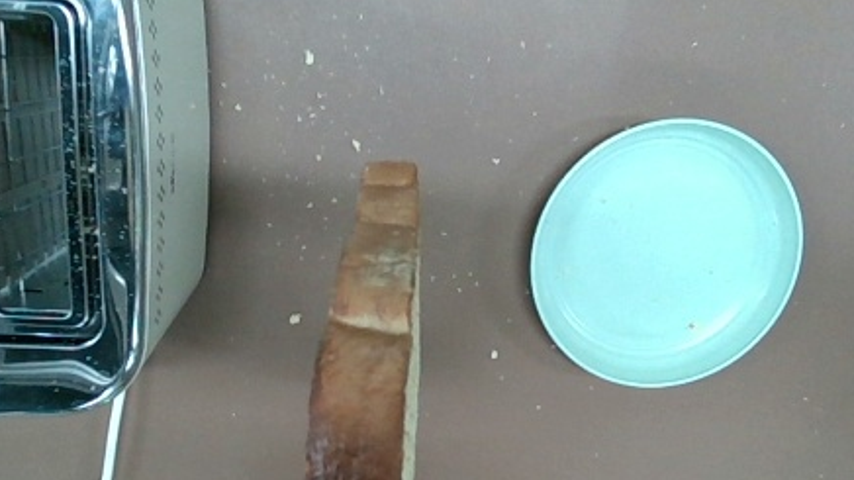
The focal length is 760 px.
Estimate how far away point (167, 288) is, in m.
0.418
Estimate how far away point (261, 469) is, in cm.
59.1
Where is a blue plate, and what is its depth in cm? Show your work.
Pixel: (670, 234)
Endpoints: (566, 353), (767, 152)
Apparent span = sqrt((767 - 566)**2 + (353 - 152)**2) = 284 px
Real span ~ 19.9 cm
Distance from the camera = focal length * real span / apparent span = 760 * 19.9 / 284 = 53.3 cm
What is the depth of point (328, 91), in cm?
51.2
